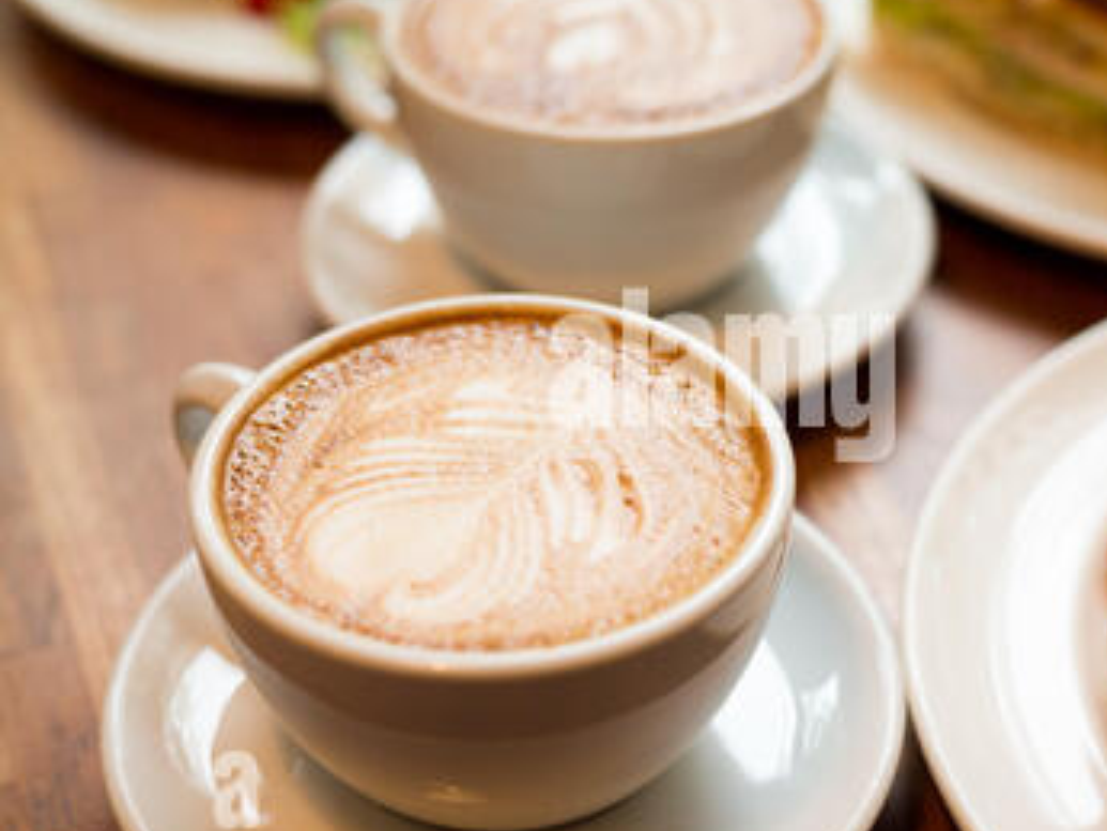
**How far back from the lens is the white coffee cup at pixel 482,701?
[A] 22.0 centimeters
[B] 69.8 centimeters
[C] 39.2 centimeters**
C

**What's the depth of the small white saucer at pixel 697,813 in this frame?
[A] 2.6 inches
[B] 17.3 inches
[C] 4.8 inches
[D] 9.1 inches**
B

